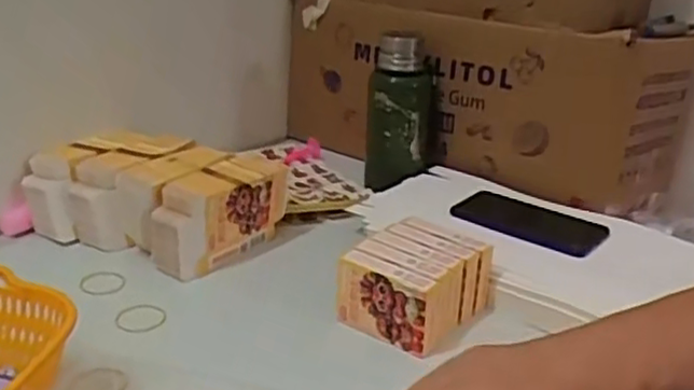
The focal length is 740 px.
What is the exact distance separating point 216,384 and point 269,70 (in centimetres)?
76.1

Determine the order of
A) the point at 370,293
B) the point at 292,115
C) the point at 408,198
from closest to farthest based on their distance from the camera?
the point at 370,293 < the point at 408,198 < the point at 292,115

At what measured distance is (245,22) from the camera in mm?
1122

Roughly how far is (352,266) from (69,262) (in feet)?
1.032

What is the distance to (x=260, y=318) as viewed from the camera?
0.716 m

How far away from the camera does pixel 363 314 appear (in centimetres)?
64.9

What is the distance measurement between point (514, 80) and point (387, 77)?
166 mm

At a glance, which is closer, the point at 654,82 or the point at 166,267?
the point at 166,267

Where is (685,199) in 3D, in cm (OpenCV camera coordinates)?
(53.0, 0.8, 115.4)

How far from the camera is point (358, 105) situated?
1.121 meters

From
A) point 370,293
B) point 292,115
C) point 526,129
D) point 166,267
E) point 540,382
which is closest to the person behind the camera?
point 540,382

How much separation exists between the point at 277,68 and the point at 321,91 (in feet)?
0.288

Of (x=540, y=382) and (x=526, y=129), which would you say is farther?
(x=526, y=129)

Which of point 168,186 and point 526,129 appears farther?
point 526,129

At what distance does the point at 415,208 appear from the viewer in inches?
33.97

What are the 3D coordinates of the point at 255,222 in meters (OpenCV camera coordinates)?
(-0.098, 0.030, 0.794)

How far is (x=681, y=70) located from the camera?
101.0 cm

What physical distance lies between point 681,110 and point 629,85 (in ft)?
0.384

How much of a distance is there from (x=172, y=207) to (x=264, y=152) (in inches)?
16.14

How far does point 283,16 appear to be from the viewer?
1104 millimetres

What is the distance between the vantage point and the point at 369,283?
63.1 centimetres

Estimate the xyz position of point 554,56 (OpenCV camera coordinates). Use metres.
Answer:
(0.258, -0.172, 0.916)

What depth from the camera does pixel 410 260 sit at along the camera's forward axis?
64.8cm
